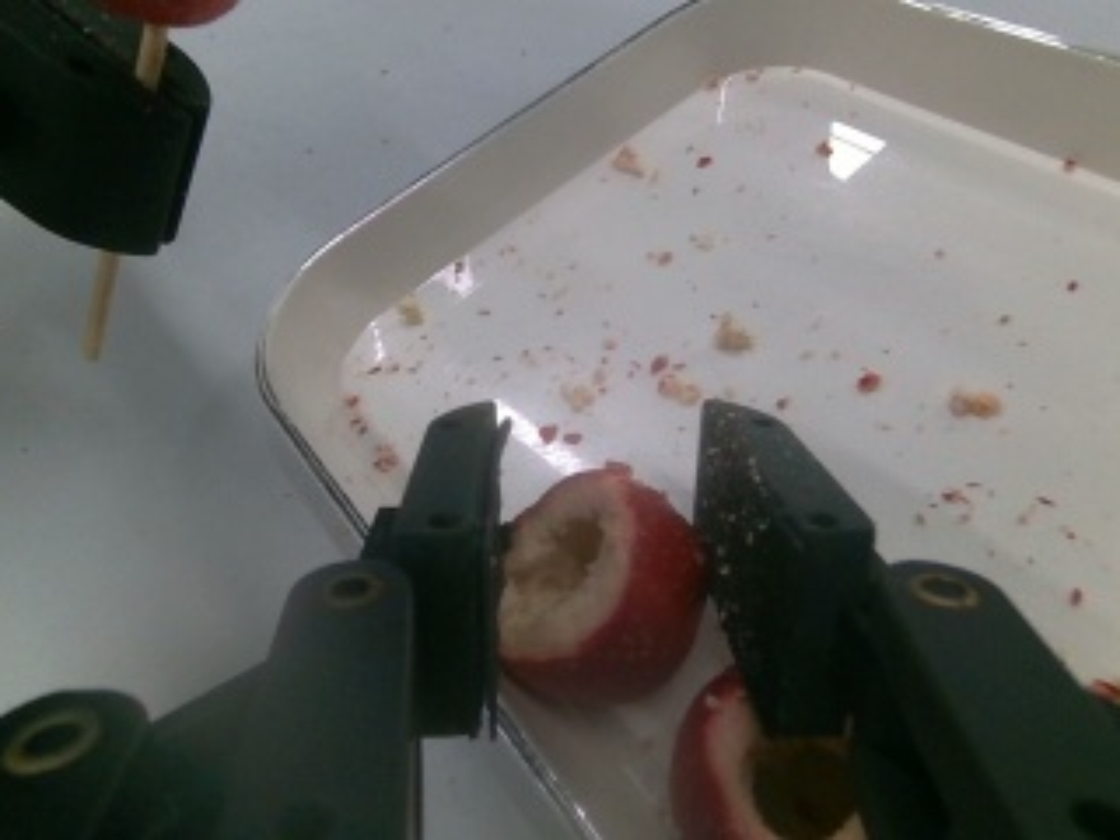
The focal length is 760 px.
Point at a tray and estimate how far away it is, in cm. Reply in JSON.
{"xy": [869, 218], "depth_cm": 14.4}
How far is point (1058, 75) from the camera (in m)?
0.138
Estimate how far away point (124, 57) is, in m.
0.091
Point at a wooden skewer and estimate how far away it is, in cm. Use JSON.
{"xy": [152, 36], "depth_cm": 8.7}
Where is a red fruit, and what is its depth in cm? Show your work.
Pixel: (575, 533)
Opposite edges: (600, 470), (600, 701)
Size in the image = 701 − 470 = 231 px
Physical size ≈ 2.6 cm
Depth = focal length × physical size / size in the image = 760 × 2.6 / 231 = 8.6 cm
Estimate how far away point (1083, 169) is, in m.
0.139
